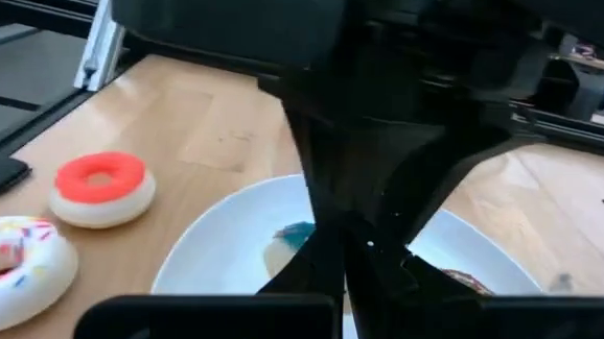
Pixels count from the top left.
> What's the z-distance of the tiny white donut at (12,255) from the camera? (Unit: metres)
0.141
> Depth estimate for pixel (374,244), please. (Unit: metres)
0.078
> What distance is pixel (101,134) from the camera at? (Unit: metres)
0.237
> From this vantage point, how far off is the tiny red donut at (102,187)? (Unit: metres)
0.173
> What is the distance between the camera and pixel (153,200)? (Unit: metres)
0.197
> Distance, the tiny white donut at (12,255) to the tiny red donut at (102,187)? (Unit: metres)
0.045
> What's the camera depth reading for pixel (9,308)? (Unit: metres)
0.127
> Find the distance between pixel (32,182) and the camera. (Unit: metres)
0.189
